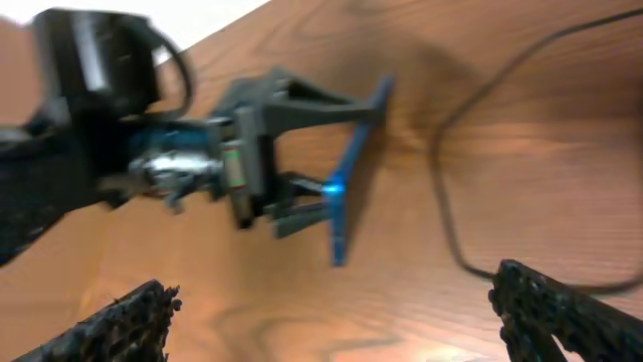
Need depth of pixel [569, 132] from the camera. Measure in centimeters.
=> 27.9
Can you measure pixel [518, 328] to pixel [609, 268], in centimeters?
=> 23.7
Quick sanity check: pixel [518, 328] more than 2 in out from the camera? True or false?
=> true
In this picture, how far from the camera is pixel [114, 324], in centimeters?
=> 7.0
